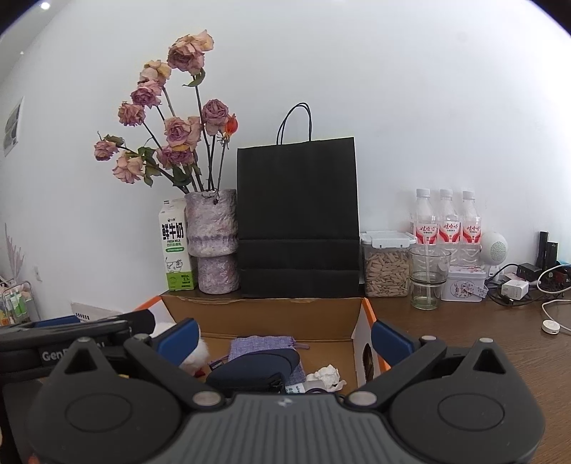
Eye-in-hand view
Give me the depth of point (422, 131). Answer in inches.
Approximately 20.4 inches.
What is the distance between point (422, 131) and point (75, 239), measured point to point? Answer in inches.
Straight line: 50.1 inches.
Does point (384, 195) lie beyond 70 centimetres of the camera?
no
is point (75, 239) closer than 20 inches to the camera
no
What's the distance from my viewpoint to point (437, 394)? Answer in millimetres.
I'd estimate 51 millimetres.
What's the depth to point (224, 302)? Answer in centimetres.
Point (224, 302) sits about 39.1 centimetres away.
